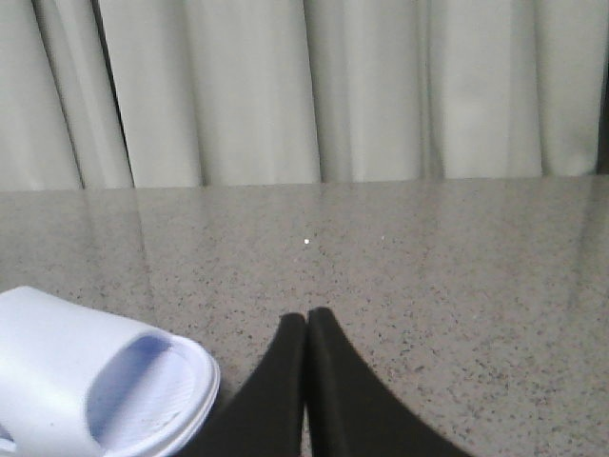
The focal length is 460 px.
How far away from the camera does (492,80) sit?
0.59 metres

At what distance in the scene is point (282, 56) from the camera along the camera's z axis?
590 mm

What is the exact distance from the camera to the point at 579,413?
0.23m

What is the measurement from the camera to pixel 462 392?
0.24m

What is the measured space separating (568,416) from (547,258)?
0.19m

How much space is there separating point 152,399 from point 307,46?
19.07 inches

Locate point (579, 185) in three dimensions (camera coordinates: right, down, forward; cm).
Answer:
(33.1, -4.1, 57.2)

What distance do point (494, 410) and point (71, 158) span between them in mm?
628

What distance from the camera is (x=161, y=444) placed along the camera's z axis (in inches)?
7.47

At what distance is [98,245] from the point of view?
464 mm

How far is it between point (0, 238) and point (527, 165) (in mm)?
634

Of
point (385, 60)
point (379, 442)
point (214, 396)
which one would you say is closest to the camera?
point (379, 442)

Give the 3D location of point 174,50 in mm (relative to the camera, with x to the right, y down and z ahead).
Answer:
(-171, -215, 600)

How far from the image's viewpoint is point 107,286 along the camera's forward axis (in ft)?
1.25

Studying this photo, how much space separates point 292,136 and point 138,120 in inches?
8.19

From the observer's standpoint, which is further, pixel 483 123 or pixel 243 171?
pixel 243 171

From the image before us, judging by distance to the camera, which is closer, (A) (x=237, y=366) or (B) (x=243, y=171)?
(A) (x=237, y=366)

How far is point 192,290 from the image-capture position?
366 millimetres

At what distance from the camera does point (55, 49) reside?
613 mm

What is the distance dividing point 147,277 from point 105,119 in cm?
33.2

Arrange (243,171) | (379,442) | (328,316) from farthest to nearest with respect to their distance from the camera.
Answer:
1. (243,171)
2. (328,316)
3. (379,442)

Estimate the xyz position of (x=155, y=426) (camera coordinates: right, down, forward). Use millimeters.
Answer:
(-66, 90, 203)

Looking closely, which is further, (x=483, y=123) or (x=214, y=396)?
(x=483, y=123)
